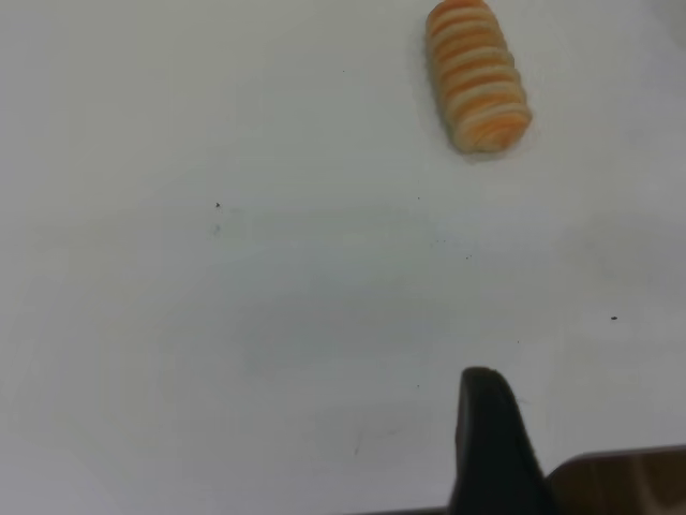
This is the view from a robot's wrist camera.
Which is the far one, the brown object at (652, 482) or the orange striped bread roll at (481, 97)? the orange striped bread roll
